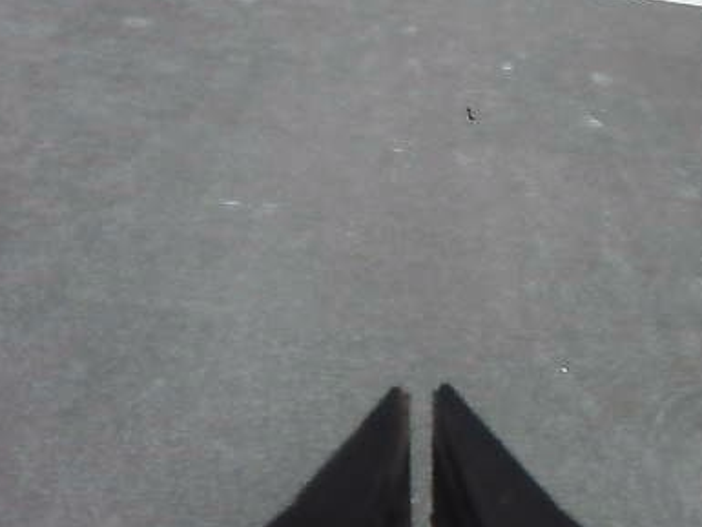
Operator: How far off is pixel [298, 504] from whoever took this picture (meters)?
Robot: Estimated at 0.091 metres.
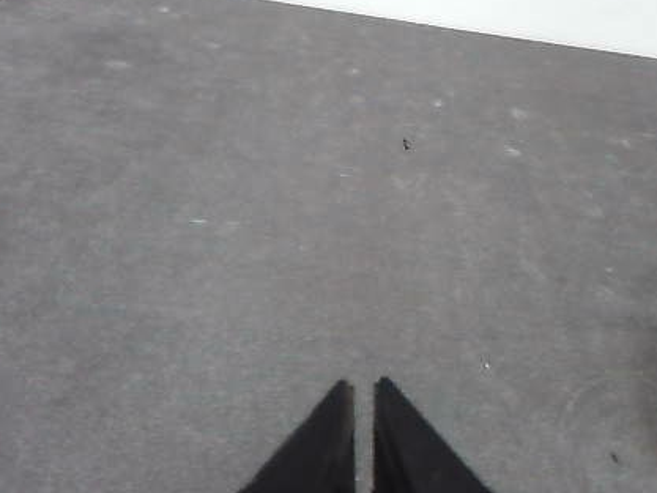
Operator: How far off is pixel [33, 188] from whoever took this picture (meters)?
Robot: Estimated at 0.380 metres.
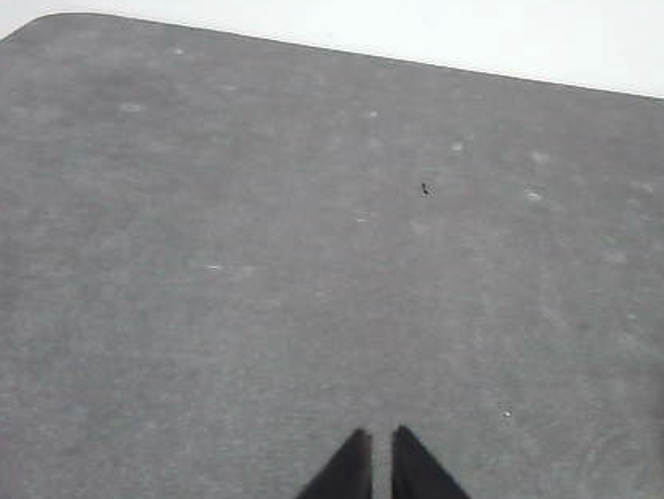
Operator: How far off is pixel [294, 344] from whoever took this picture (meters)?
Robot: Estimated at 0.329 metres.
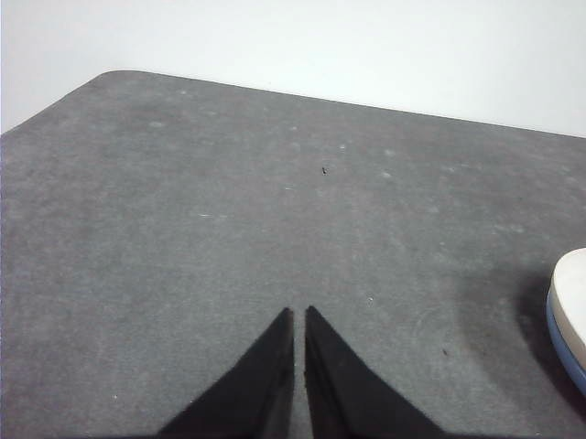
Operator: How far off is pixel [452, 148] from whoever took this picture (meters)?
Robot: Estimated at 0.603 metres.
